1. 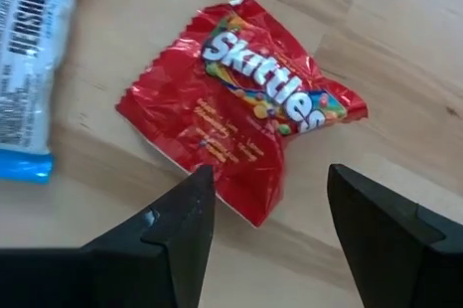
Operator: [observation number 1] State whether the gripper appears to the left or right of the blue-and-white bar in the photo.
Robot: right
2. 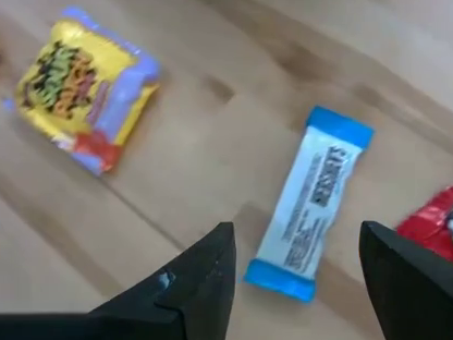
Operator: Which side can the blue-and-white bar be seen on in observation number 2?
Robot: right
